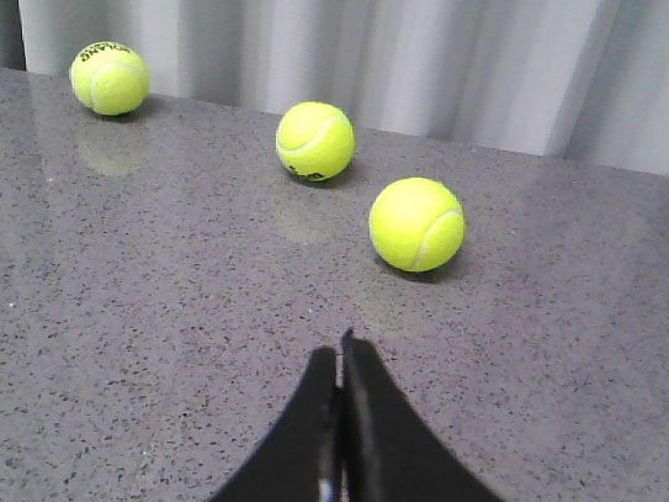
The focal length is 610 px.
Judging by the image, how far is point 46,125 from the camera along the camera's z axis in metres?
0.543

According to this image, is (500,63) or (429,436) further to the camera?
(500,63)

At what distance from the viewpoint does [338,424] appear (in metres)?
0.089

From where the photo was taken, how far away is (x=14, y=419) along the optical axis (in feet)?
0.968

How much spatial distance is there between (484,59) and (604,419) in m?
0.401

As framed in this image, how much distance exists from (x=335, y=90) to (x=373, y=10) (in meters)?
0.092

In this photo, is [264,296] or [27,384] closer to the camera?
[27,384]

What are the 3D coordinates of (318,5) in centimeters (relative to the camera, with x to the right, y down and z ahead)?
(-1.6, -23.9, 58.3)

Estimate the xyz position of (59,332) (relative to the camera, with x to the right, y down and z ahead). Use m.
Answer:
(-0.154, 0.045, 0.344)

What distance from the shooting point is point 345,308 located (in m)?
0.394

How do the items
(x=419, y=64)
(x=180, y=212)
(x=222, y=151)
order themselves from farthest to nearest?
(x=419, y=64), (x=222, y=151), (x=180, y=212)

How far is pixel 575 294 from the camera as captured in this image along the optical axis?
1.459 ft

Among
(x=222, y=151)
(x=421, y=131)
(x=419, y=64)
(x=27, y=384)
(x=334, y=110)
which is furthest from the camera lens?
(x=421, y=131)

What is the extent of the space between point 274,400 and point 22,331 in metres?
0.146

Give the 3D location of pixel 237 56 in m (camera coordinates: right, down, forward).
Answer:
(-0.104, -0.209, 0.643)

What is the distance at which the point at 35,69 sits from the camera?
25.13 inches

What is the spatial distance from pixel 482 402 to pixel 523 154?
36.8 cm

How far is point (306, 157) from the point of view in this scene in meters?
0.496

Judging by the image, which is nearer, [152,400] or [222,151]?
[152,400]

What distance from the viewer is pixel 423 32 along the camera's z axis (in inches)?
23.17

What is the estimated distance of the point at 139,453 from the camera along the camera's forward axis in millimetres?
290

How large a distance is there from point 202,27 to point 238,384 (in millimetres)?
411

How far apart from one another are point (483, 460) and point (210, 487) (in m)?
0.136
